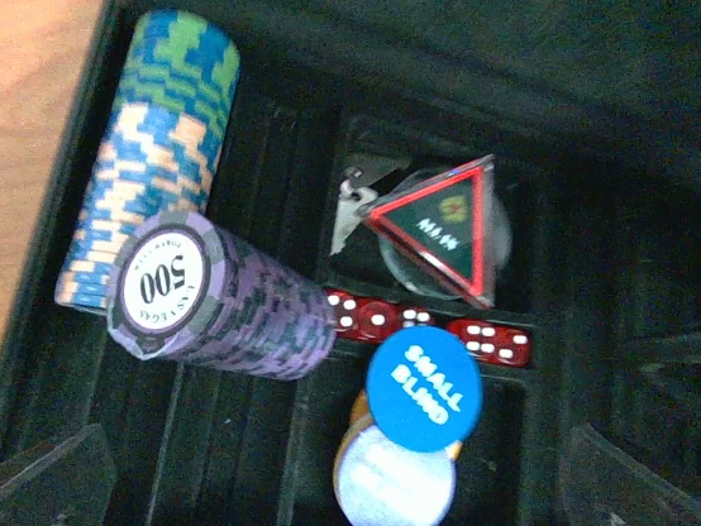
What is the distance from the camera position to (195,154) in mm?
167

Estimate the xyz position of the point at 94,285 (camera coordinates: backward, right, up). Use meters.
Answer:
(-0.146, -0.077, -0.007)

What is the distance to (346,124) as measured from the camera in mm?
208

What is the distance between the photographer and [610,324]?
0.25m

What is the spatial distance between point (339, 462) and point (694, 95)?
22.1cm

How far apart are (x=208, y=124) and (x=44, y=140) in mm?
72

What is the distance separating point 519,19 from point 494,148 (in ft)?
0.17

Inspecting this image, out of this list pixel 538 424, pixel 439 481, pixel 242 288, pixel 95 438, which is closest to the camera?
pixel 95 438

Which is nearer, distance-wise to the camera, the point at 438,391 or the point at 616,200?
the point at 438,391

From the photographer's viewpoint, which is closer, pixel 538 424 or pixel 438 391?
pixel 438 391

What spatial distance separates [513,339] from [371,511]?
0.304 ft

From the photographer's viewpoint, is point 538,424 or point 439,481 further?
point 538,424

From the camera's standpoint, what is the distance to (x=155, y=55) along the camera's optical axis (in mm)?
167

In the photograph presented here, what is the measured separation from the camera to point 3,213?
18.0cm

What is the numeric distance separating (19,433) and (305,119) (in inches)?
6.25

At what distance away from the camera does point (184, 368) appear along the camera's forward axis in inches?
6.97

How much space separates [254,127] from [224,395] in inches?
4.33

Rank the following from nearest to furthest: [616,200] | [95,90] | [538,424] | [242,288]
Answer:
[242,288], [95,90], [538,424], [616,200]

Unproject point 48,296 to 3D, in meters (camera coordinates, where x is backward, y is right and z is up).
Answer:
(-0.156, -0.098, -0.011)

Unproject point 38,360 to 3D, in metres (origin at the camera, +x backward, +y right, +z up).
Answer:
(-0.156, -0.102, -0.032)

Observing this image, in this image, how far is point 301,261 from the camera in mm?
200

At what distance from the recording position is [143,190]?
155 mm

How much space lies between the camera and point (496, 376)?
0.21 meters
